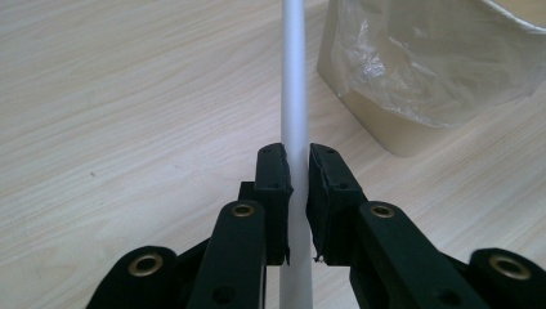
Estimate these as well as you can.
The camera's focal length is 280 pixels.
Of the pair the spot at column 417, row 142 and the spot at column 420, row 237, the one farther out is the spot at column 417, row 142.
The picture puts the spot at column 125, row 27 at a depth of 12 inches.
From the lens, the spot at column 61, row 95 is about 11 inches away.
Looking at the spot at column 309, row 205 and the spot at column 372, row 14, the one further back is the spot at column 372, row 14.
